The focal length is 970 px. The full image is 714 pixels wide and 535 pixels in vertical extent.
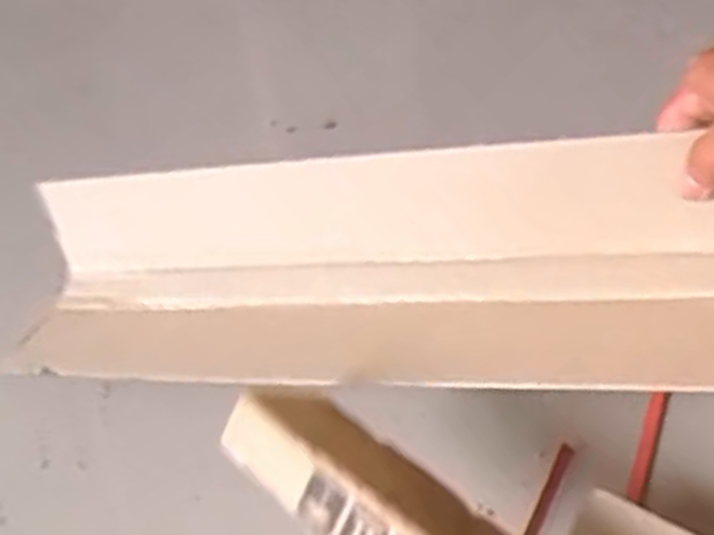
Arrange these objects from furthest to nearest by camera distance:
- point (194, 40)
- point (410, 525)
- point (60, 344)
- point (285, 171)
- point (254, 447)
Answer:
point (194, 40)
point (60, 344)
point (285, 171)
point (254, 447)
point (410, 525)

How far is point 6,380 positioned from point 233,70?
0.51 m

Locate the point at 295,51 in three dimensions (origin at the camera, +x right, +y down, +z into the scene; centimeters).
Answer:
(-6.7, -24.0, 109.6)

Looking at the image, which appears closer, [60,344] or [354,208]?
[354,208]

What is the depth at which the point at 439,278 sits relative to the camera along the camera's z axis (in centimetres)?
58.7

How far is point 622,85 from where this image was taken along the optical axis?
1.12 metres

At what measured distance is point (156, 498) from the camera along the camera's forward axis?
0.59 metres

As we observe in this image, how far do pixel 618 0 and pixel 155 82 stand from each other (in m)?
0.54

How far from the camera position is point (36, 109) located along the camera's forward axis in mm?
1024

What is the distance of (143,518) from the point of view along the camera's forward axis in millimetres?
578

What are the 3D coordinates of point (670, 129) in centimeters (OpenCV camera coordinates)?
(16.6, -7.3, 49.8)

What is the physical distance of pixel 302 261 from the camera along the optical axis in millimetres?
634

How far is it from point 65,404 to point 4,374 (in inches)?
2.48

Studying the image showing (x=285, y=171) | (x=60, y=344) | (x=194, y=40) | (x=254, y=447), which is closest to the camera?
(x=254, y=447)

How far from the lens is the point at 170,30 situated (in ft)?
3.60

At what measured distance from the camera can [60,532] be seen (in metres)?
0.58

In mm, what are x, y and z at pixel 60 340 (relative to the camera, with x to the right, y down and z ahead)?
(-203, 51, 695)

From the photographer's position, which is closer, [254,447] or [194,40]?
[254,447]

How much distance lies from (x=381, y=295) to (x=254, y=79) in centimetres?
54.3

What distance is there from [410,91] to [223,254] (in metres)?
0.52

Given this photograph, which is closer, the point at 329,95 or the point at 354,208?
the point at 354,208

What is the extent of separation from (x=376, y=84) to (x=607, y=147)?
622mm

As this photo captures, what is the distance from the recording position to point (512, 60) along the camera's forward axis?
112.9 cm
